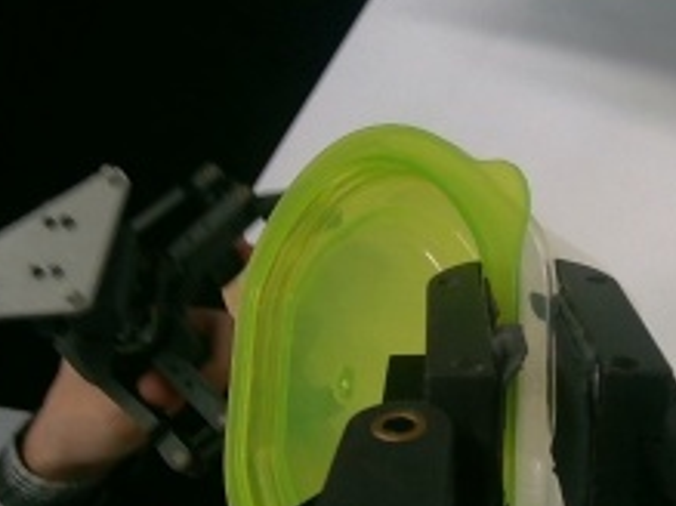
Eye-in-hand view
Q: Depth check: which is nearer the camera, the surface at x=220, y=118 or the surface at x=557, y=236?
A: The surface at x=557, y=236
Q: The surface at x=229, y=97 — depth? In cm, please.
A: About 118.4 centimeters
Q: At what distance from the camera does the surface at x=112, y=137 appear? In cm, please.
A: About 116.5 centimeters
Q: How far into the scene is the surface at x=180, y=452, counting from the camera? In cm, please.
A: About 29.2 centimeters
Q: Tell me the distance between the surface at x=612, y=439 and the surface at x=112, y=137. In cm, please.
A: About 117.4 centimeters
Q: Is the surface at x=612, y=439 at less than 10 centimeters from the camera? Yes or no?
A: Yes
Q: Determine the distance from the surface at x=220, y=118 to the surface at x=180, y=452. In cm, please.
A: About 96.3 centimeters
